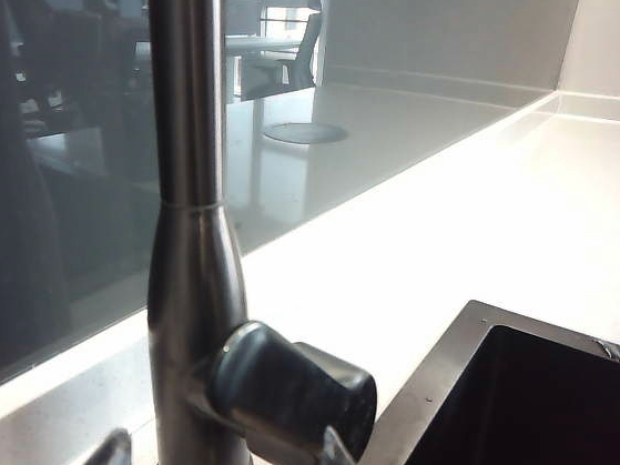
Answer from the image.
**Question:** how far till the fingertips are even with the faucet
Answer in centimetres. Tell me briefly.
**Answer:** The axial distance from the jaws to the faucet is 5.3 centimetres.

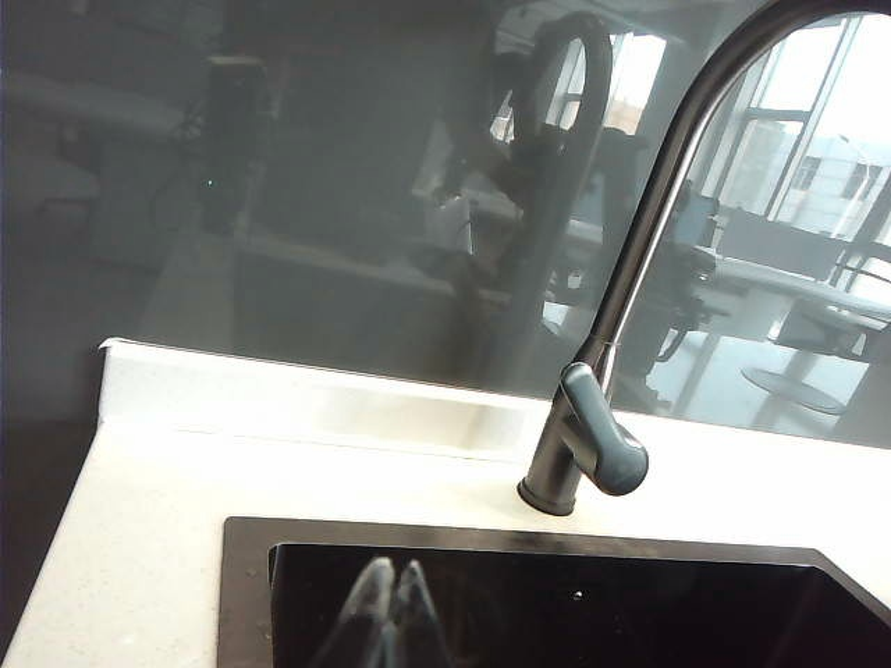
**Question:** how far till the fingertips are even with the lever handle
Answer in centimetres. Tell me briefly.
**Answer:** The axial distance from the jaws to the lever handle is 26.5 centimetres.

